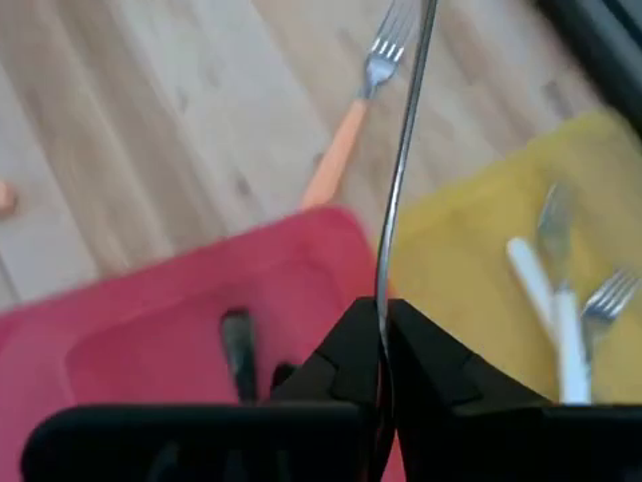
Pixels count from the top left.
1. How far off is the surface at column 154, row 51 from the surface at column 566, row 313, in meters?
0.329 m
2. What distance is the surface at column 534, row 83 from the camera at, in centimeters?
34.1 cm
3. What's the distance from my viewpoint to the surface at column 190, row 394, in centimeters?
25.0 cm
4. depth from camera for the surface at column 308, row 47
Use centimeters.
32.5 cm
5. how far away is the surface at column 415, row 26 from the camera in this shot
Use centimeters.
34.2 cm
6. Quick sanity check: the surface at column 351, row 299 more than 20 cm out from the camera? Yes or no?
yes
